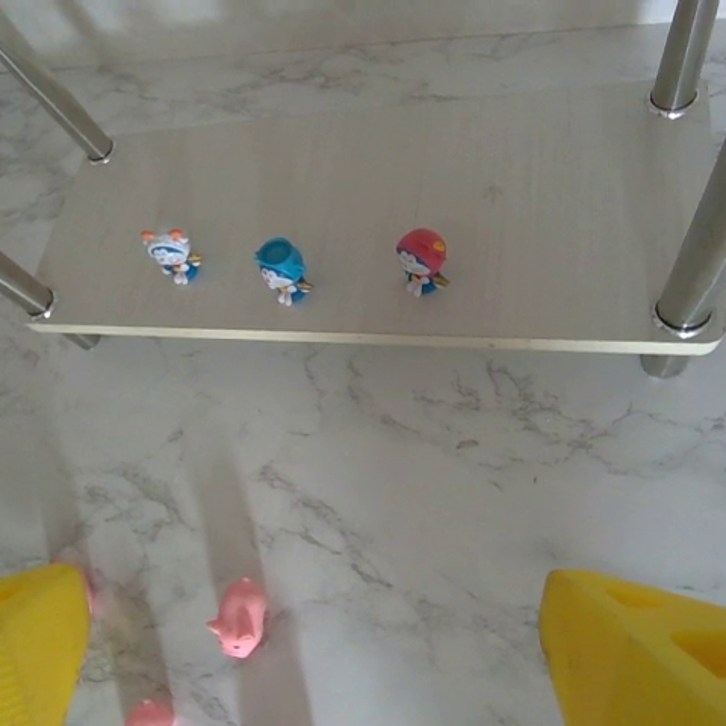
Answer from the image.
Closer to the gripper's fingertips: the whitish-blue toy at pixel (173, 254) or the red toy at pixel (421, 260)? Format: JSON
=> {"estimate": "red toy"}
In the frame, are the gripper jaws left or right of the blue toy at pixel (282, 269)? Format: JSON
=> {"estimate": "right"}
